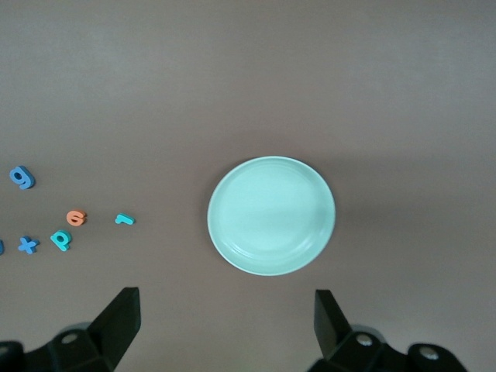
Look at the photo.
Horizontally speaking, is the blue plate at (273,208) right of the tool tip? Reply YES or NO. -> YES
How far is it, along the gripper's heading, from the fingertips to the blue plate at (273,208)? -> 32.1 centimetres in the pointing direction.
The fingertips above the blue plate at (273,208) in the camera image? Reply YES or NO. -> NO.
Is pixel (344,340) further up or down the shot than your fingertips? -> Pixel (344,340) is further down in the shot.
